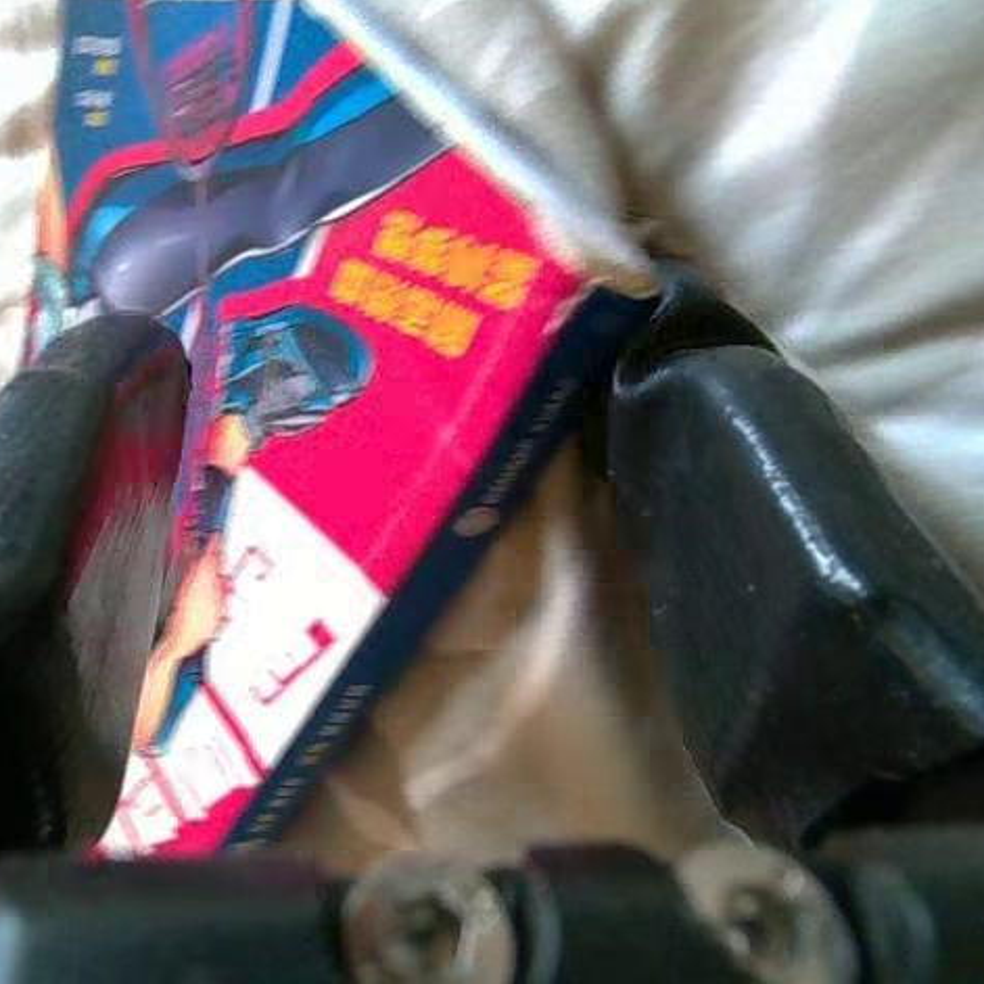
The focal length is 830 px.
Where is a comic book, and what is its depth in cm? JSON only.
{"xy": [397, 352], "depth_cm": 10.3}
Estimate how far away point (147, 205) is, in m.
0.16
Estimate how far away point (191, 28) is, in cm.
14.8
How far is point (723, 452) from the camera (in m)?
0.07
